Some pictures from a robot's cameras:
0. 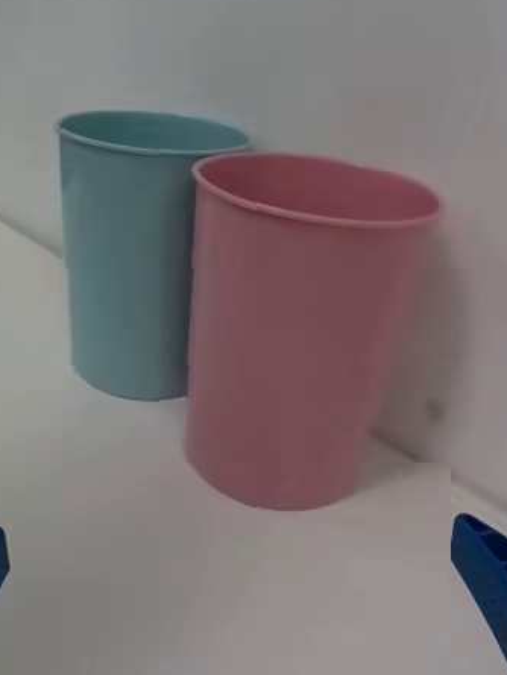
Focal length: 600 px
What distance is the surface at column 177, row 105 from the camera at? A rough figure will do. roughly 588 millimeters
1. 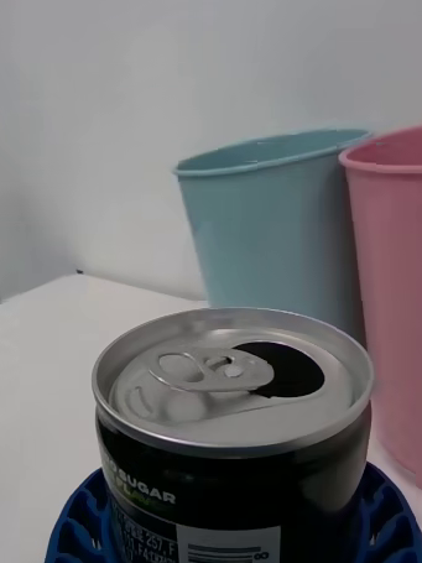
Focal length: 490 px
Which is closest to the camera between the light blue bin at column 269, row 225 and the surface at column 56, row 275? the light blue bin at column 269, row 225
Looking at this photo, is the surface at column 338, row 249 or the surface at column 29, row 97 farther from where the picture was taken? the surface at column 29, row 97
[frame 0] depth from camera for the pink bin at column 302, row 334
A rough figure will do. roughly 370 millimeters
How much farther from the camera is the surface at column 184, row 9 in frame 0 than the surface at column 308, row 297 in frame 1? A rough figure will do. 175 millimeters
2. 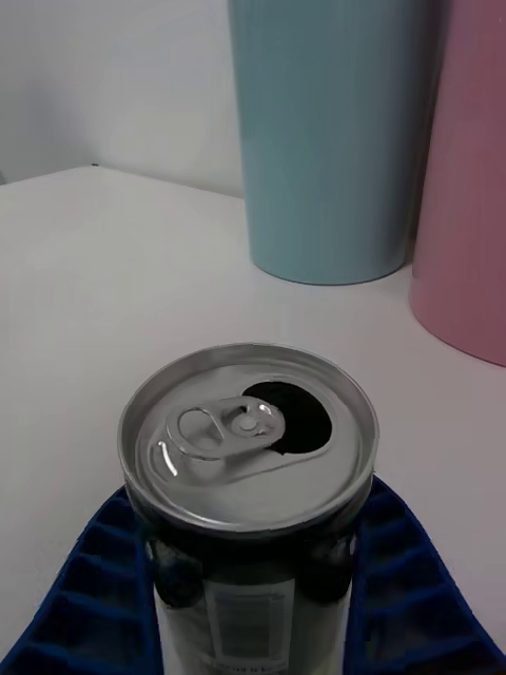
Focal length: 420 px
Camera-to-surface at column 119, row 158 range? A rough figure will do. roughly 738 millimeters
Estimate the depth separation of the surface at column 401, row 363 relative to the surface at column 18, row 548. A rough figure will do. roughly 83 millimeters
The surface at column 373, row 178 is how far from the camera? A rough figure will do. roughly 295 millimeters
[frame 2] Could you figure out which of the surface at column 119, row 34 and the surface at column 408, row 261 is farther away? the surface at column 119, row 34
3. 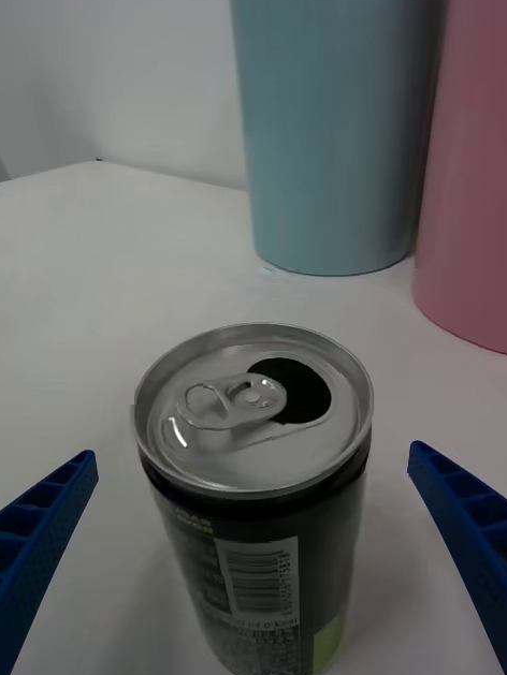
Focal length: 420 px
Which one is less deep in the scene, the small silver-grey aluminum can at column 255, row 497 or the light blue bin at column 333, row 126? the small silver-grey aluminum can
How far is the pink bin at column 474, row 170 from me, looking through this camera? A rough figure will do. roughly 226 millimeters
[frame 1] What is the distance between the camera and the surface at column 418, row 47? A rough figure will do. roughly 369 millimeters
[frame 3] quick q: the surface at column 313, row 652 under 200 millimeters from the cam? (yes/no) yes
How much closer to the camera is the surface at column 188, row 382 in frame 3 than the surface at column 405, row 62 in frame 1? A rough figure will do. 278 millimeters
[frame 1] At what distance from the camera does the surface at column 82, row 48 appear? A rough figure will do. roughly 675 millimeters
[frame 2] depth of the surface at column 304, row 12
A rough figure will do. roughly 242 millimeters
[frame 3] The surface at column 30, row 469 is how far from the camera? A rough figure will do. roughly 211 millimeters
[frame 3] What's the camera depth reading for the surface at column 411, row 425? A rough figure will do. roughly 216 millimeters
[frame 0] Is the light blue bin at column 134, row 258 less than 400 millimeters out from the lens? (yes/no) no
